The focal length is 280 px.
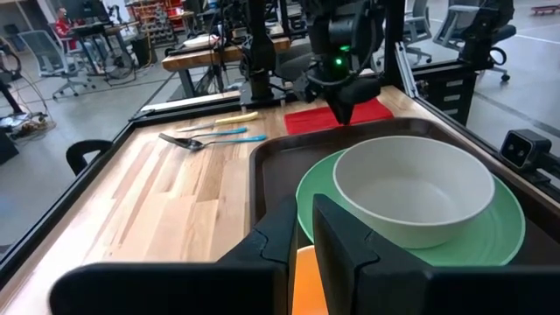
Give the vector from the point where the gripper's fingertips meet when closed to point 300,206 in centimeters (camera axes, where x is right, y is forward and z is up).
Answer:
(1.4, 26.0, -4.2)

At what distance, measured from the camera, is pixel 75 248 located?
1.371 ft

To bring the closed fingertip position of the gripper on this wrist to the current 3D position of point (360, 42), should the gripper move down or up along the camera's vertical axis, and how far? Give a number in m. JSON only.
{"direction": "up", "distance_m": 0.197}

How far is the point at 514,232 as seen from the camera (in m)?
0.293

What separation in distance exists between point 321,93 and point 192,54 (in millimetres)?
1394

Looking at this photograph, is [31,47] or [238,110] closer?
[238,110]

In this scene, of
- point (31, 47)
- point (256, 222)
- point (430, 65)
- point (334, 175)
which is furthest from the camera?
point (31, 47)

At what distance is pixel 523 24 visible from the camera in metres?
4.163

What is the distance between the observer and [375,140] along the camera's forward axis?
0.400m

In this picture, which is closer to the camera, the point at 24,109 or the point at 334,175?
the point at 334,175

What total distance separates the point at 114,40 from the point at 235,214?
17.788 ft

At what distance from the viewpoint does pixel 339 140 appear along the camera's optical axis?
22.55 inches

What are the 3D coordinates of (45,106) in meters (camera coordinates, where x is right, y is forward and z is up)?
(-3.426, 4.062, 0.778)

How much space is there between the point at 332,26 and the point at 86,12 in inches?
208.63

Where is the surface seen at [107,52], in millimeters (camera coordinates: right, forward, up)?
(-2924, 4690, 1789)

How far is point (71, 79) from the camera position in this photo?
474.2cm

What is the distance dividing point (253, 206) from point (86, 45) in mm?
5485

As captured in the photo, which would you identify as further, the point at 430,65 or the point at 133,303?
the point at 430,65

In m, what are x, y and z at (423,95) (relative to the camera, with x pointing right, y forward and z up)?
(0.392, 0.777, 0.177)

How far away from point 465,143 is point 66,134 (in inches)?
158.96

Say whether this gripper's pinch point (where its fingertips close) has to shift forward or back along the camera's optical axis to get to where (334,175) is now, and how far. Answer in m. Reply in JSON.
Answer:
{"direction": "forward", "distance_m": 0.239}

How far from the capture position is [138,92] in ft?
13.615

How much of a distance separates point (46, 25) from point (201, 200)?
5712 millimetres

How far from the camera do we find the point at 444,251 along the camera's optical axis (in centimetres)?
31.0

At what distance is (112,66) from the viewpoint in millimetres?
4834

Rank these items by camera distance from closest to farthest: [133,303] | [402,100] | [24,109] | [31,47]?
1. [133,303]
2. [402,100]
3. [24,109]
4. [31,47]

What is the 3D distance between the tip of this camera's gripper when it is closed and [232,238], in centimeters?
30.6
